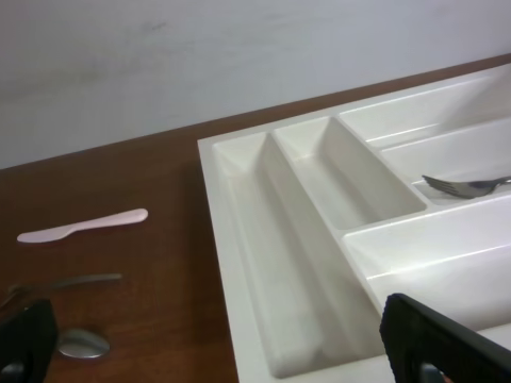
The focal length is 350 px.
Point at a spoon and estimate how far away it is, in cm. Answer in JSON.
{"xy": [82, 345], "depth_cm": 28.0}
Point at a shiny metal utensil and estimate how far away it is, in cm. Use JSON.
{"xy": [450, 187], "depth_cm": 34.3}
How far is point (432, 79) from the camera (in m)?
0.567
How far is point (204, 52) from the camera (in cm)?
54.9
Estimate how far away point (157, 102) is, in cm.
58.4
